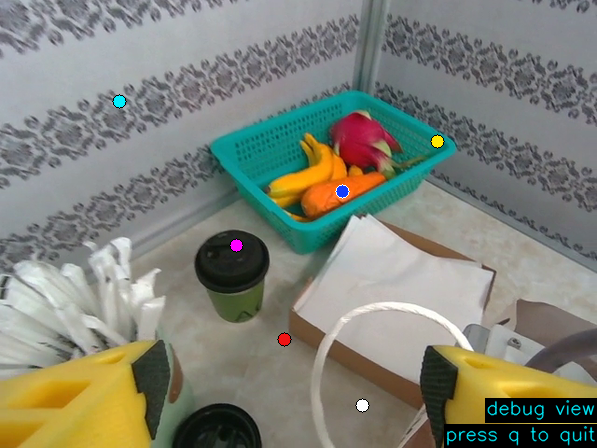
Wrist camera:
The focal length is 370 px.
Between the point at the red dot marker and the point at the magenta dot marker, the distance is 14.6 cm.
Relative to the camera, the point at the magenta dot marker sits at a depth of 43.7 cm.
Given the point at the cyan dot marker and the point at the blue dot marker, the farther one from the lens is the point at the blue dot marker.
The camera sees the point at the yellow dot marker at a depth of 63.8 cm.
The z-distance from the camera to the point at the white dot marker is 42.7 cm.
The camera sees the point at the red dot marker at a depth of 48.5 cm.
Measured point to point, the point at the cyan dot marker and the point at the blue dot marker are 33.2 cm apart.
